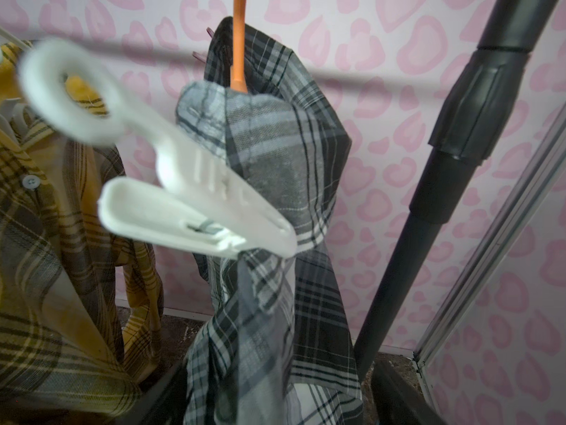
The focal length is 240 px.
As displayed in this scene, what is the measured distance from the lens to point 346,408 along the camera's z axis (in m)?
0.10

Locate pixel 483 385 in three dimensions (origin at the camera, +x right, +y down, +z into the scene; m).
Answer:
(0.421, 0.338, 0.502)

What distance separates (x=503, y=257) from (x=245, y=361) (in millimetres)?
619

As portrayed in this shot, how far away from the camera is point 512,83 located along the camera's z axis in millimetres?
119

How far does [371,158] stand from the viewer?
46.1cm

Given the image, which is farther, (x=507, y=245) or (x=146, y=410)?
(x=507, y=245)

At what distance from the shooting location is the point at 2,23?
0.42 meters

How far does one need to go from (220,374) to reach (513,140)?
0.56 metres

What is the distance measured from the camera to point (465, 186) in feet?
0.48

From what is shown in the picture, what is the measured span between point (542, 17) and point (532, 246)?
1.576ft

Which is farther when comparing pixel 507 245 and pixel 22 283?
pixel 507 245

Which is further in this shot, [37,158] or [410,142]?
[410,142]

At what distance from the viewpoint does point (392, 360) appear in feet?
2.14

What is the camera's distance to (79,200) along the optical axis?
0.28 metres

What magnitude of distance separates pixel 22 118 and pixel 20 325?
0.523ft

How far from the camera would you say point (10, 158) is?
0.19 meters

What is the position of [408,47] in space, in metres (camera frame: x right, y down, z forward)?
(0.196, -0.241, 0.376)
